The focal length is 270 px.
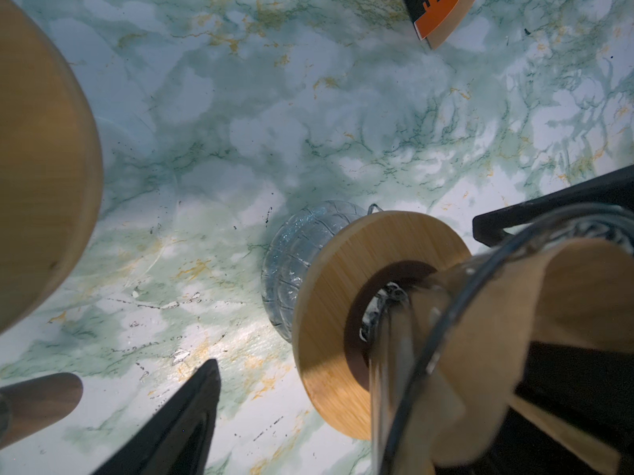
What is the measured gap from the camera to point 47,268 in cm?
6.6

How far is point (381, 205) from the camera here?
0.776 feet

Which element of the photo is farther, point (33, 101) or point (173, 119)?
point (173, 119)

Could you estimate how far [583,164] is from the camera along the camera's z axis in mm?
327

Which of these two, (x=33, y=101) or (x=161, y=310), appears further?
(x=161, y=310)

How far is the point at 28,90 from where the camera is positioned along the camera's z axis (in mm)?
60

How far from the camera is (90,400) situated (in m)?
0.182

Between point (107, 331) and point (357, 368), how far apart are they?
0.167 metres

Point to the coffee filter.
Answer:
[587,304]

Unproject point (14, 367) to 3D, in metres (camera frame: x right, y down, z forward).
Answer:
(-0.182, 0.073, 0.166)

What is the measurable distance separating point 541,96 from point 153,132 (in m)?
0.385

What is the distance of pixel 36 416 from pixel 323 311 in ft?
0.412

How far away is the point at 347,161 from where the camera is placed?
0.219 m

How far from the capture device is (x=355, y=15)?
204 millimetres

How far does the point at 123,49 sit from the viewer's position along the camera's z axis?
0.159m

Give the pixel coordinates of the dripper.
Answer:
(328,297)

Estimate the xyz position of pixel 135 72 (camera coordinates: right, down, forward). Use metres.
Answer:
(-0.115, -0.098, 0.163)

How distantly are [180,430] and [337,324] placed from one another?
0.200 ft

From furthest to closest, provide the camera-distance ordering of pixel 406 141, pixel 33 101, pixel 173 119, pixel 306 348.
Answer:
pixel 406 141 → pixel 173 119 → pixel 306 348 → pixel 33 101
